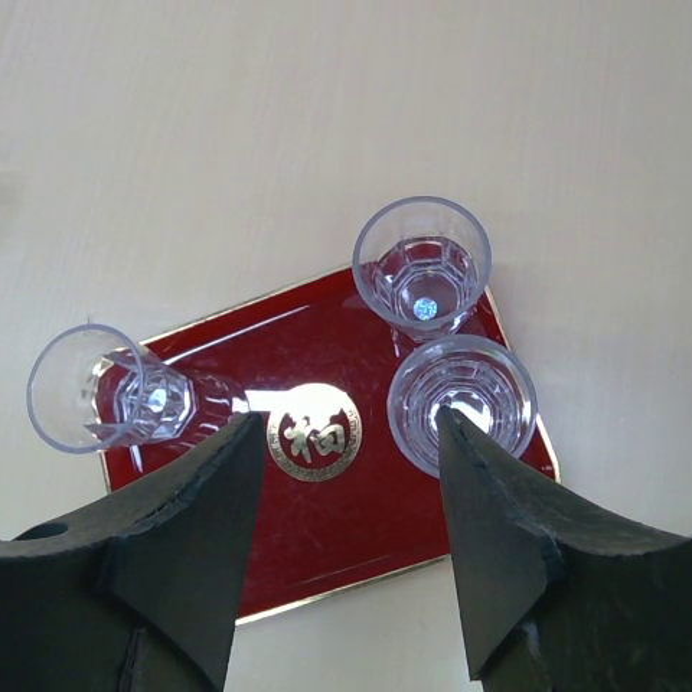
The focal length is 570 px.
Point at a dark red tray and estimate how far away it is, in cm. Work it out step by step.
Pixel: (362, 519)
Opposite edges: (261, 299), (363, 581)
Apparent size = sqrt((363 - 261)**2 + (581 - 299)**2) = 300 px
Real size ~ 16.9 cm
Depth = focal length * real size / apparent size = 570 * 16.9 / 300 = 32.1 cm
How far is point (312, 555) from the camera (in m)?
0.311
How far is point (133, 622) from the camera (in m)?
0.066
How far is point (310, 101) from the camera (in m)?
0.373
